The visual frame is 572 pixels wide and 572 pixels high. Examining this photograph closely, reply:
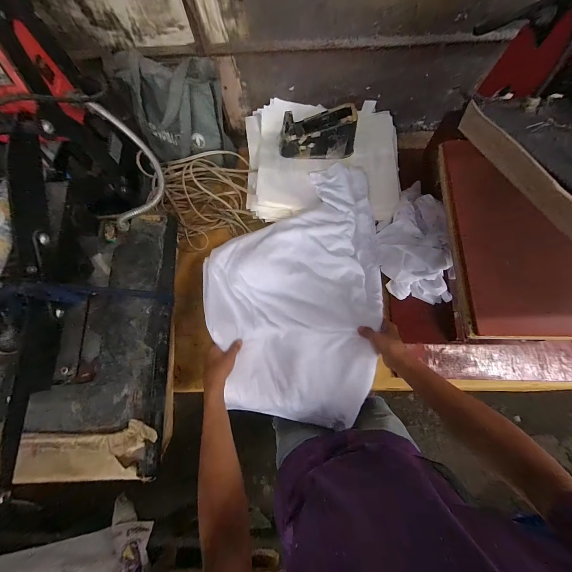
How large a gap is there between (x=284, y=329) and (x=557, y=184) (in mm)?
511

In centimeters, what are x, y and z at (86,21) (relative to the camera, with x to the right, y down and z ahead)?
(-43.8, -57.9, 55.3)

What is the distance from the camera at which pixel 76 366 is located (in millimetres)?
478

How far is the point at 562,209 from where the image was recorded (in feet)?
0.921

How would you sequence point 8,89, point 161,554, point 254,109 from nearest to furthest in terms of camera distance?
point 8,89, point 254,109, point 161,554

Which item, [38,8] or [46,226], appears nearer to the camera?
[46,226]

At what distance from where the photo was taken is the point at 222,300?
0.611m

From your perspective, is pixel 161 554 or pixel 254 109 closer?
pixel 254 109

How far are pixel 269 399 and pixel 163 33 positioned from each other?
888 millimetres

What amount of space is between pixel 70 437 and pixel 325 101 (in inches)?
39.34

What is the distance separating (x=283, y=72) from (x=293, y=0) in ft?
0.466

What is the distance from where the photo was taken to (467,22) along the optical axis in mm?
558

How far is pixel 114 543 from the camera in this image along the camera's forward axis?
0.869 meters

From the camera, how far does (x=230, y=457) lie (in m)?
0.443

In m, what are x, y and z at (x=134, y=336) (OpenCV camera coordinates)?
(-0.299, 0.099, 0.499)

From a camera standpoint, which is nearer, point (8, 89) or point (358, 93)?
point (8, 89)

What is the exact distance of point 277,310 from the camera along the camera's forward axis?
631 mm

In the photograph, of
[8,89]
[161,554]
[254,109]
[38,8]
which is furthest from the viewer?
[161,554]

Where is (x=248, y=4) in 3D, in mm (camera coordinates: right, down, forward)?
(-80, -598, 535)

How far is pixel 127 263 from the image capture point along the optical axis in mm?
544

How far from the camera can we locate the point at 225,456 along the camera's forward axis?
0.440 m

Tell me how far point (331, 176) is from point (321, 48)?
0.290 meters

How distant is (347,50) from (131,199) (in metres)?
0.641
